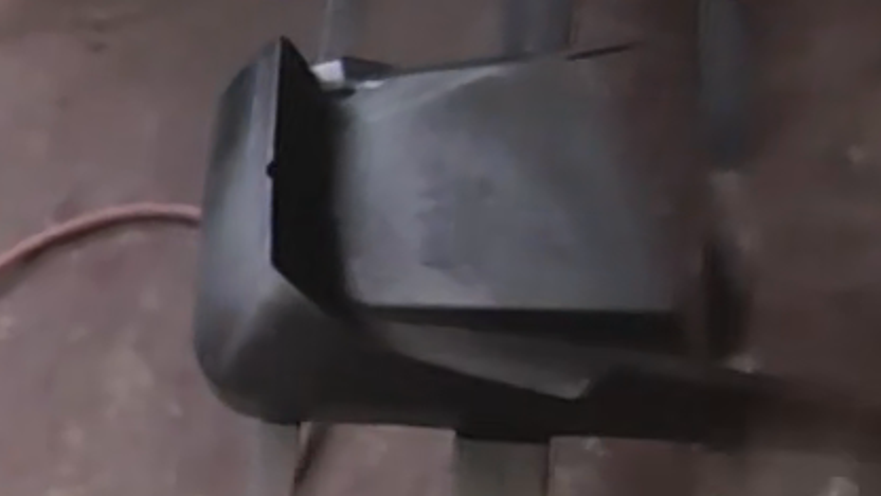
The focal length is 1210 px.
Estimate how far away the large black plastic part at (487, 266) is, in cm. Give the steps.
Edge pixels: (197, 266), (737, 266)
Physical size ≈ 29.8 cm
Apparent size = 737 − 197 = 540 px
Depth = focal length × physical size / apparent size = 1210 × 29.8 / 540 = 66.8 cm
